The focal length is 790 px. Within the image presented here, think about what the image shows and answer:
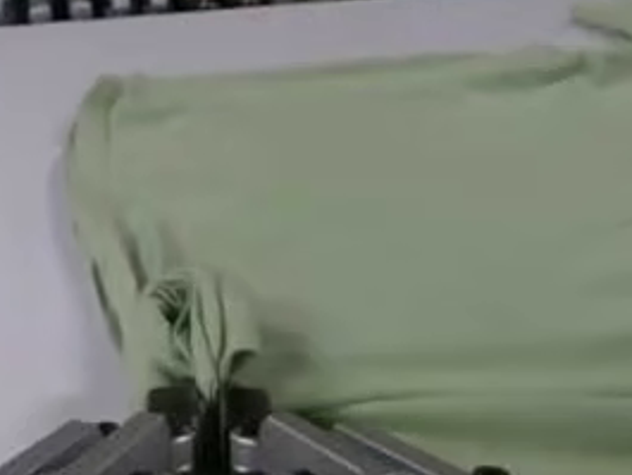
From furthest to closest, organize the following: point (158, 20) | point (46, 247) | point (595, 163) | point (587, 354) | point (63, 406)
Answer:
point (158, 20)
point (595, 163)
point (46, 247)
point (587, 354)
point (63, 406)

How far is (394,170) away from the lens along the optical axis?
357mm

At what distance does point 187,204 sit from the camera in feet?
1.08

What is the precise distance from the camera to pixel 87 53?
0.51 metres

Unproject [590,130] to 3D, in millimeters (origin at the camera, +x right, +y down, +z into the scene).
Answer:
(125, -51, 398)

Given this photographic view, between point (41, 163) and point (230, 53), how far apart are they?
172 millimetres

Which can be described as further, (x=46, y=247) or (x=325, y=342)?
(x=46, y=247)

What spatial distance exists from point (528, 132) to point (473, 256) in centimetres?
11.4

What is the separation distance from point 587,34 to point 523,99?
0.14 meters

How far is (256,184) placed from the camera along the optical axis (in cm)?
34.3

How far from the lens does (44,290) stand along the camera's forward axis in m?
0.30

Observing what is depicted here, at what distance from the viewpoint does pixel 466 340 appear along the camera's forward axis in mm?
279

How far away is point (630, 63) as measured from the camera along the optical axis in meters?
0.46

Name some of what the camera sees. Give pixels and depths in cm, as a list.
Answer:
- shirt (540, 211): 33.0 cm

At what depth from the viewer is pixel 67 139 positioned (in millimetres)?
395

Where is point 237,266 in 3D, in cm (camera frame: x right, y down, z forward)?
(-3.0, 1.1, 29.1)

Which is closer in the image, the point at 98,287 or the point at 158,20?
the point at 98,287
